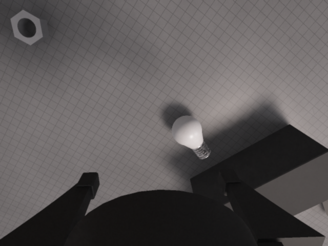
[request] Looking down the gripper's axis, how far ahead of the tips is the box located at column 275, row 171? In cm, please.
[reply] 4.8
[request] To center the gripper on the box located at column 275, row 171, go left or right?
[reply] right
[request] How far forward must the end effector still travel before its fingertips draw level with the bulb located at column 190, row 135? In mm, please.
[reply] 74
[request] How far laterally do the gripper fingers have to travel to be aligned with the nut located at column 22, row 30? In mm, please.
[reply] 126 to the left
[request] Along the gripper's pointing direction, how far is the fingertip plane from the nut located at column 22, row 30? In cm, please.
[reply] 9.9
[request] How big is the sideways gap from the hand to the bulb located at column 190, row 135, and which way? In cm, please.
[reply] 3.3 to the right
